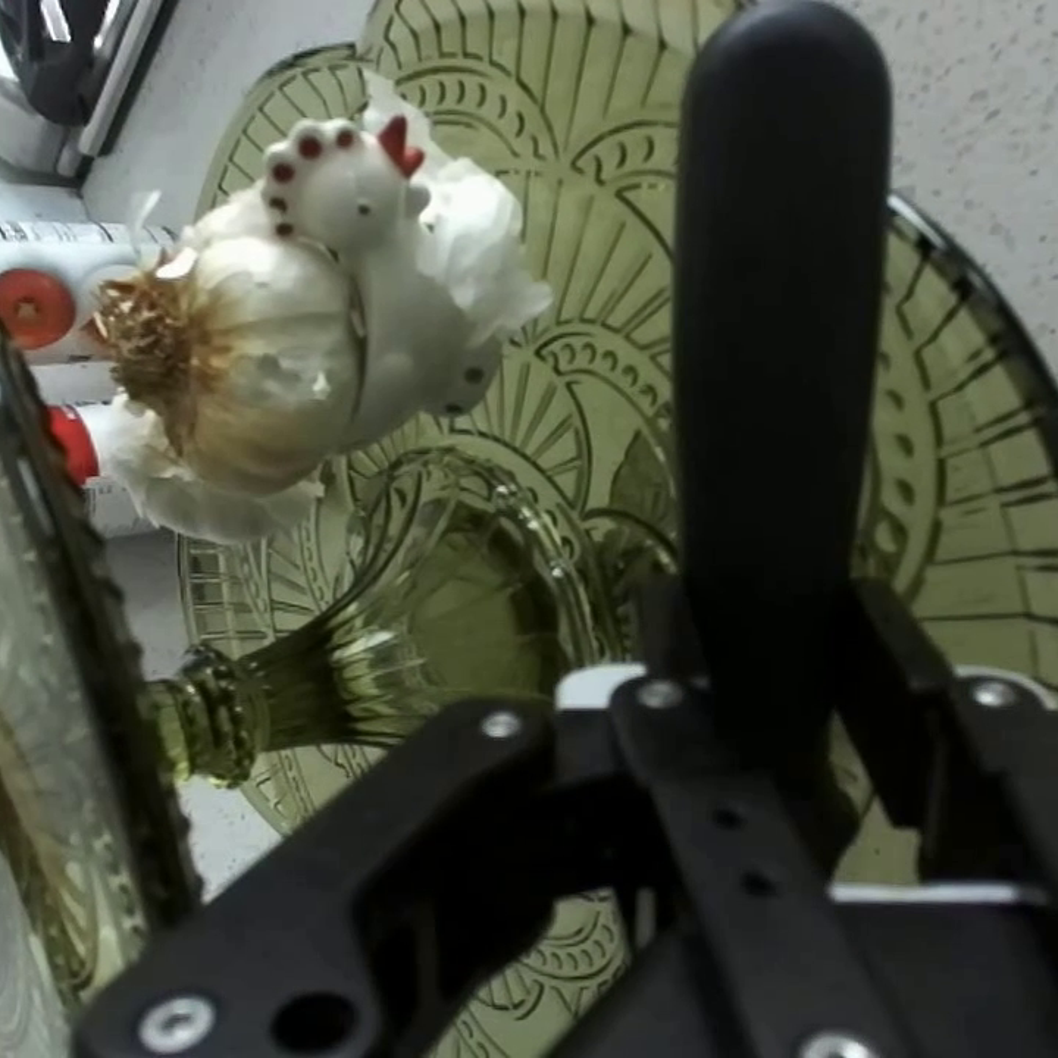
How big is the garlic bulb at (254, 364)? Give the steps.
True span ≈ 4.7 cm
Edge pixels: (177, 249), (320, 462)
Apparent span = √((320 - 177)² + (462 - 249)²) = 257 px
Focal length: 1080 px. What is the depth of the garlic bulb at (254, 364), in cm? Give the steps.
Distance = focal length × true span / apparent span = 1080 × 4.7 / 257 = 19.8 cm
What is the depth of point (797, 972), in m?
0.076
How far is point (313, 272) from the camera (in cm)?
20.1
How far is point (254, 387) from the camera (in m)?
0.200
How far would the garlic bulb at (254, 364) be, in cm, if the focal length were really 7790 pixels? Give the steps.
Distance = focal length × true span / apparent span = 7790 × 4.7 / 257 = 142.5 cm
